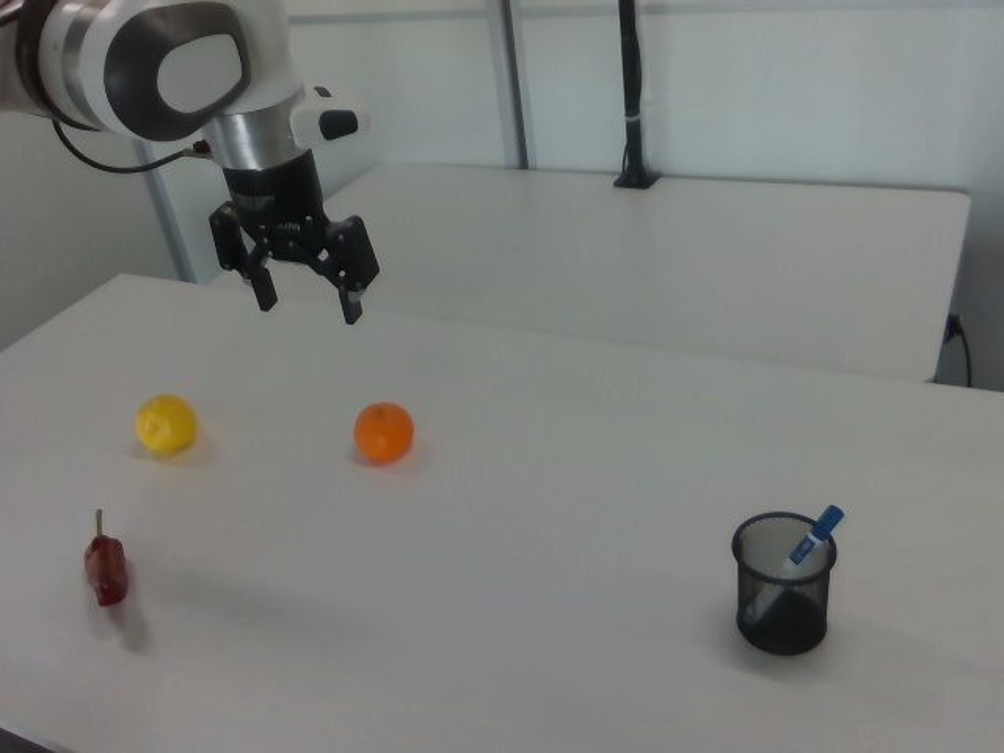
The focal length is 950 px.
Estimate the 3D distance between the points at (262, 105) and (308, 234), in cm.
12.6
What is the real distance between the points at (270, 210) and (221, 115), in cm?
8.9
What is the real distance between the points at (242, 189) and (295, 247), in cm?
7.0
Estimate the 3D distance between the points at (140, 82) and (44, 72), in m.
0.084
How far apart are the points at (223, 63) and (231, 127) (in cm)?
7.5
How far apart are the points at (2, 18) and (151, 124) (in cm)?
13.9
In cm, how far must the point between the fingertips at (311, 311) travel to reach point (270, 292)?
4.6
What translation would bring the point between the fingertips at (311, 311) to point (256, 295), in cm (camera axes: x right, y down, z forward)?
-5.1, -1.5, -0.3
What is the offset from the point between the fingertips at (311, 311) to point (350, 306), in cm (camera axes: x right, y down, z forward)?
4.2, -0.2, -3.3
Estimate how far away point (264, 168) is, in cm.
77.2
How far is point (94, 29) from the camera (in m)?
0.630
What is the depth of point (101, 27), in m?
0.628
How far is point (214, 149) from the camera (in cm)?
75.9
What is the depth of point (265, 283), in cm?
89.8
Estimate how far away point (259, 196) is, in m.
0.780
